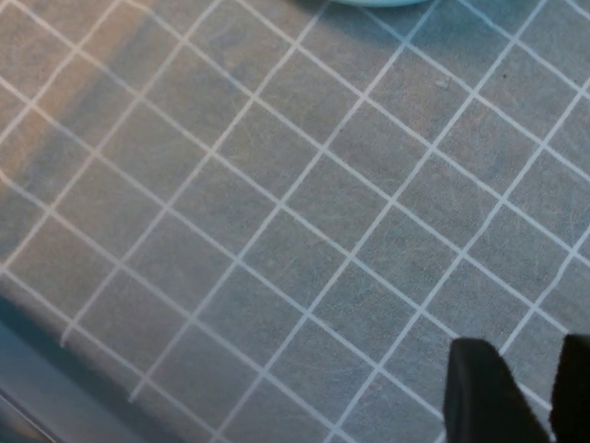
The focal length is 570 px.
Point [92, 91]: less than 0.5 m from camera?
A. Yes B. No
A

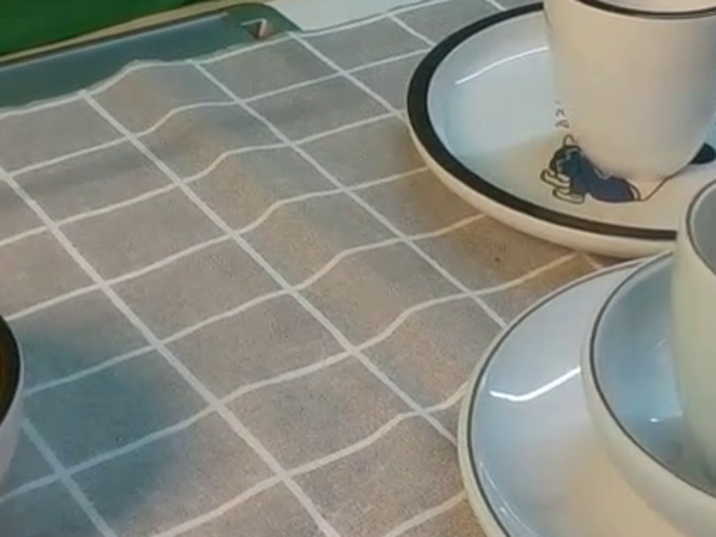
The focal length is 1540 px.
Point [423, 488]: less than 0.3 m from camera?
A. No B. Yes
A

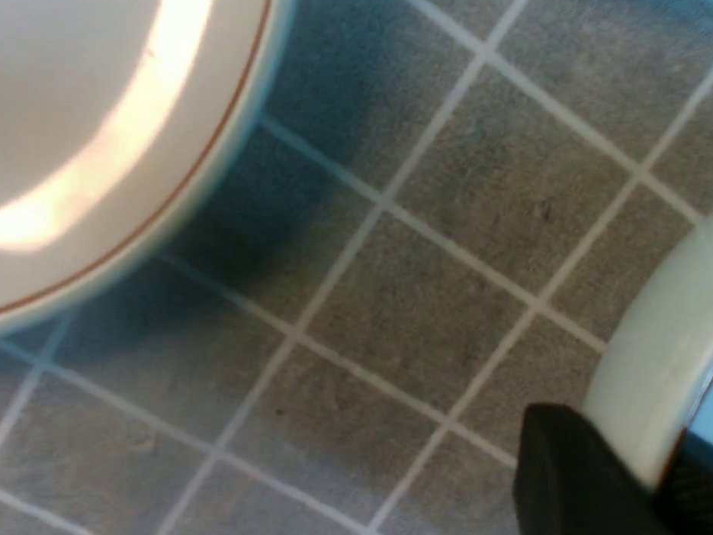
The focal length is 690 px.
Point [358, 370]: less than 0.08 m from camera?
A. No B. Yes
A

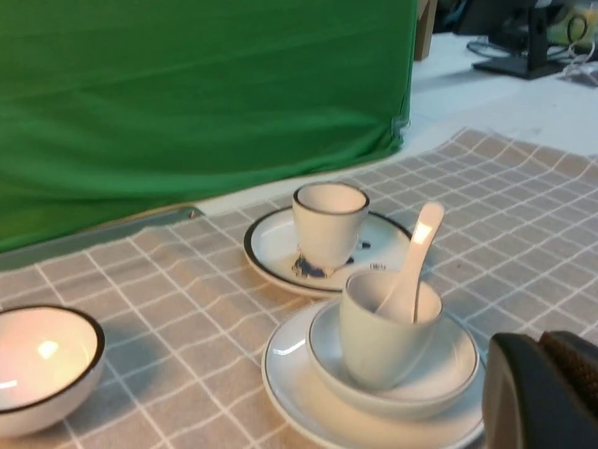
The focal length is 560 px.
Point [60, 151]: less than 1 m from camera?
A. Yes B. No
A

